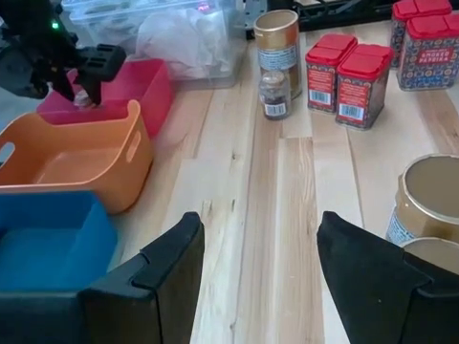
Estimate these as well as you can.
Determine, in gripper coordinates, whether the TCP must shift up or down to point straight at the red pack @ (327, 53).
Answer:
up
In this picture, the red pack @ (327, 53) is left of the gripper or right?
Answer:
right
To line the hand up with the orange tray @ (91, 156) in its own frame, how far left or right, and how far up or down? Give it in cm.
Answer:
left: 22.5 cm; down: 7.8 cm
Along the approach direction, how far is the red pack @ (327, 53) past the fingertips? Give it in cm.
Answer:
approximately 32.2 cm
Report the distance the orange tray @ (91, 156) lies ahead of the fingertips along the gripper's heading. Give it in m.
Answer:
approximately 0.356 m
